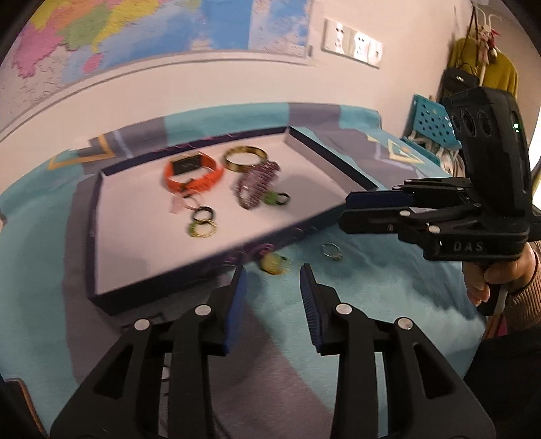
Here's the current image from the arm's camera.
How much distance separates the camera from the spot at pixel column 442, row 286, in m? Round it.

Approx. 0.16 m

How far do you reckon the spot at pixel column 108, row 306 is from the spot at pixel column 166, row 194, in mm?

Approx. 142 mm

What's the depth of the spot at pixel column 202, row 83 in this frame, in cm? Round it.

Approx. 29 cm

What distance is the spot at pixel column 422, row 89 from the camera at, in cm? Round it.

Approx. 62 cm

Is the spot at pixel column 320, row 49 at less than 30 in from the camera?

Yes

